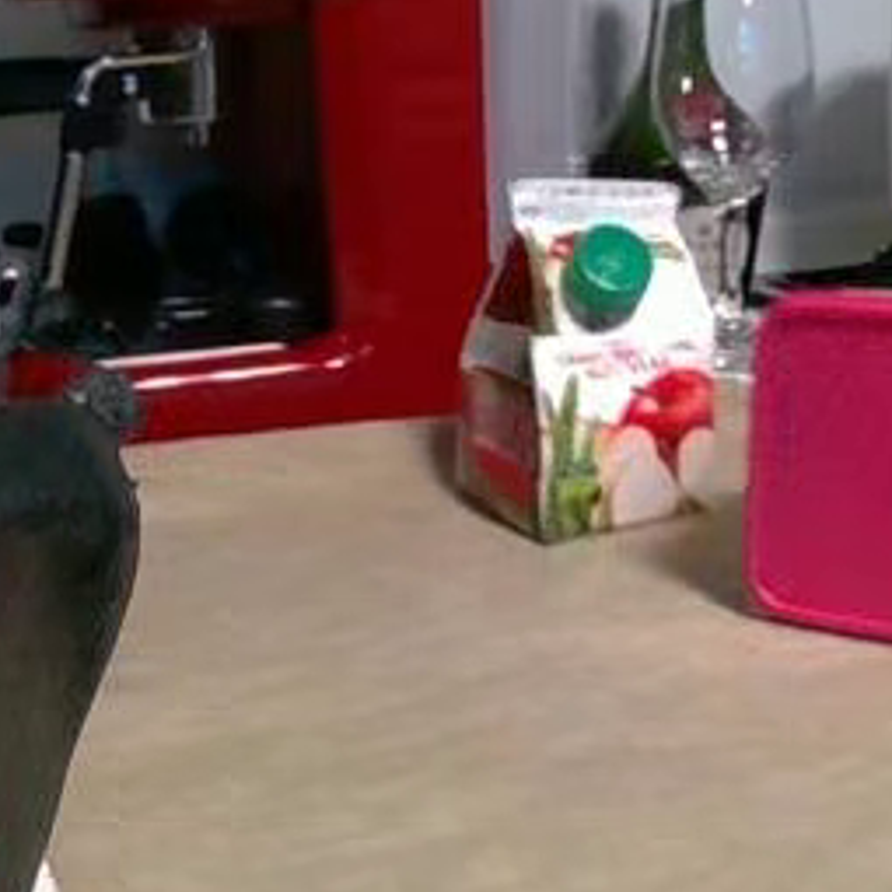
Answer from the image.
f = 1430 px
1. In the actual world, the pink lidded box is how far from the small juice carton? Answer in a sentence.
It's about 0.119 m.
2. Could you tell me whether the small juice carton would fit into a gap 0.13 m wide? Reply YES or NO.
YES
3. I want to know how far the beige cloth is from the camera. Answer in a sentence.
I'd estimate 0.328 m.
